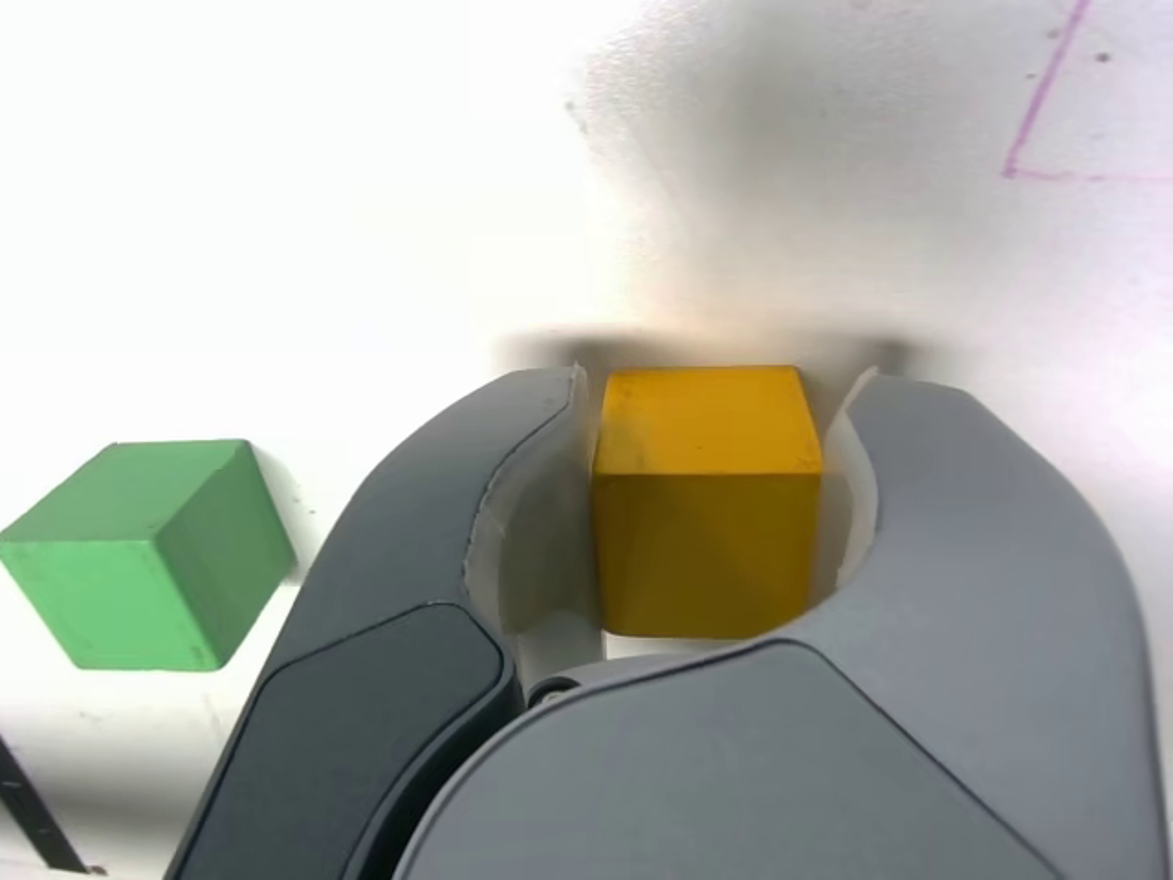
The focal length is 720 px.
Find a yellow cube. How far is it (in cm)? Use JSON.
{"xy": [706, 499], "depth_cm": 11.7}
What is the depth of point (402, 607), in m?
0.076
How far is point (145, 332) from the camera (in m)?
0.165
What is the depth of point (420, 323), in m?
0.155
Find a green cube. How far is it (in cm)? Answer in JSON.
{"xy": [147, 550], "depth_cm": 14.8}
